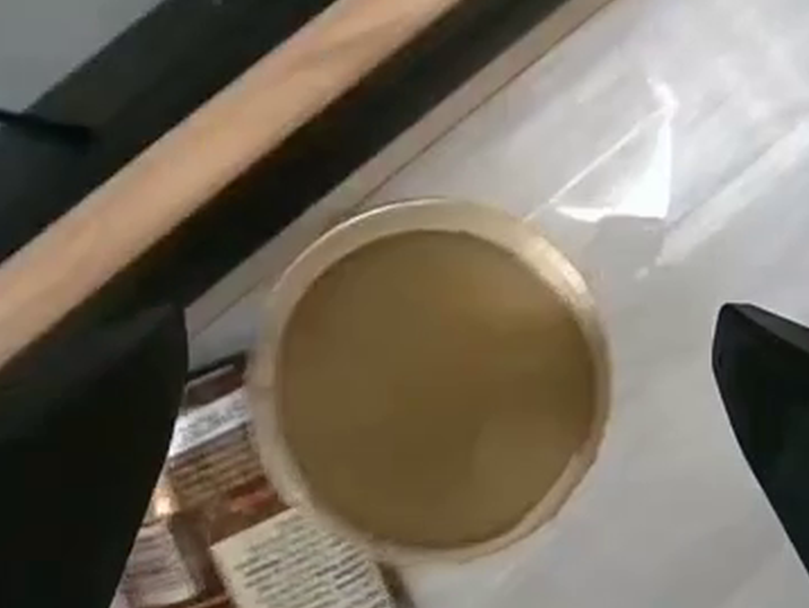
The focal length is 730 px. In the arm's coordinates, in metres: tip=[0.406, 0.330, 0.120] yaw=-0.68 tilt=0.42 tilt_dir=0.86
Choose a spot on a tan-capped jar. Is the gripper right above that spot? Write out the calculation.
Tan-capped jar: pixel (432, 376)
Going straight down, the gripper lands at: (453, 335)
Gap right in the image ≈ -0.004 m
Gap up in the image ≈ -0.007 m
Image right, in the arm's axes = (cos(yaw), sin(yaw)) = (cos(-0.68), sin(-0.68)) = (0.778, -0.629)
Image up, in the arm's axes = (-sin(yaw), cos(yaw)) = (0.629, 0.778)
Move = gap right * image right + gap up * image up = -0.004 * (0.778, -0.629) + (-0.007) * (0.629, 0.778) = (-0.008, -0.003) m
Target = tip + move = (0.406, 0.330) + (-0.008, -0.003) = (0.398, 0.327) m
Length of the move = sqrt((-0.008)^2 + (-0.003)^2) = 0.009 m
Lined up (within 0.02 m)? 0.009 < 0.02, so yes
